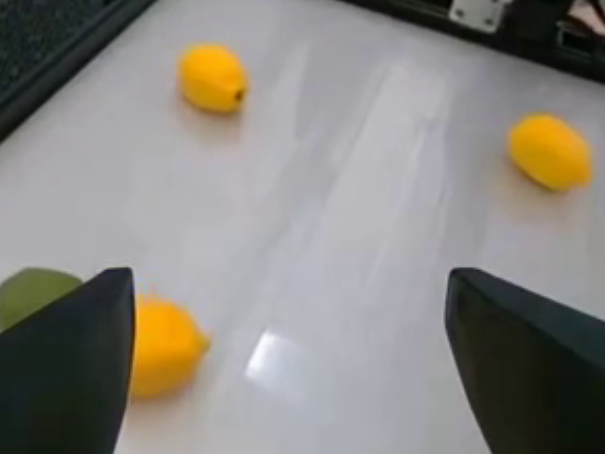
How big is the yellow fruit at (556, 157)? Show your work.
Physical size: about 6.7 cm
Opposite edges: (520, 121), (582, 183)
Size in the image = sqrt((582 - 520)^2 + (183 - 121)^2) = 88 px
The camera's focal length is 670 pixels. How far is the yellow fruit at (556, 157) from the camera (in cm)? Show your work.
Distance = focal length * physical size / size in the image = 670 * 6.7 / 88 = 51.0 cm
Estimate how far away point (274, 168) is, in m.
0.527
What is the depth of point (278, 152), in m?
0.540
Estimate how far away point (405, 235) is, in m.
0.492
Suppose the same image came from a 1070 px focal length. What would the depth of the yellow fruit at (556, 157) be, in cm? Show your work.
Distance = focal length * physical size / size in the image = 1070 * 6.7 / 88 = 81.5 cm
